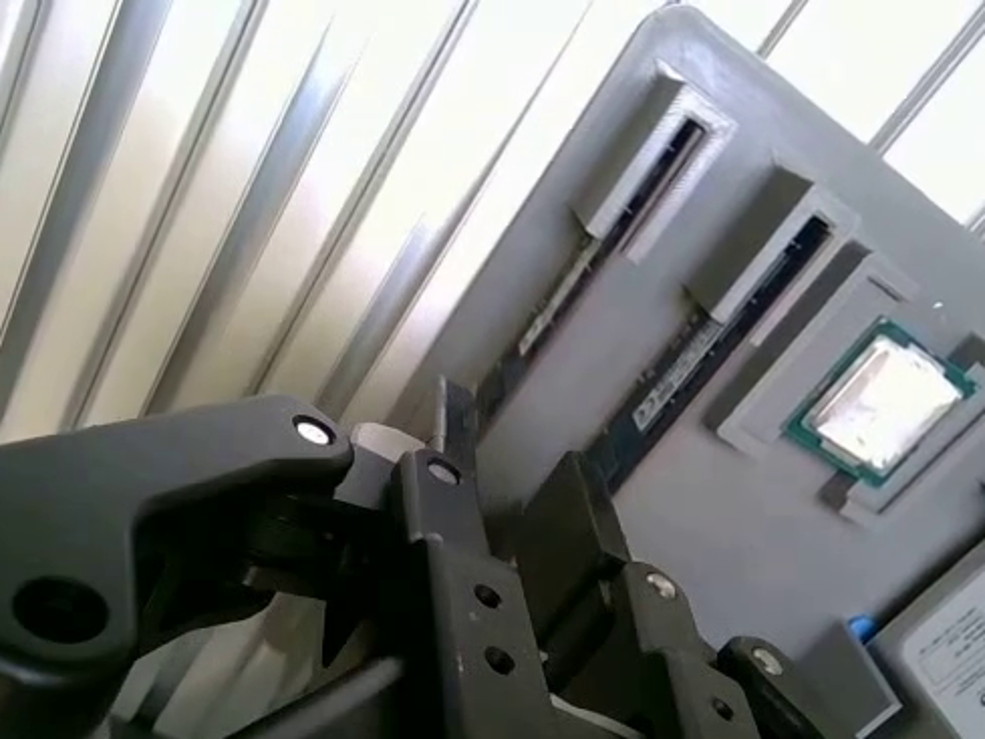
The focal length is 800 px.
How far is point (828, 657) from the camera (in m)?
0.25
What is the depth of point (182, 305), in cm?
20.6
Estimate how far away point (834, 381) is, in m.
0.20
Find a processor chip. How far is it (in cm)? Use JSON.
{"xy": [889, 391], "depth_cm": 20.4}
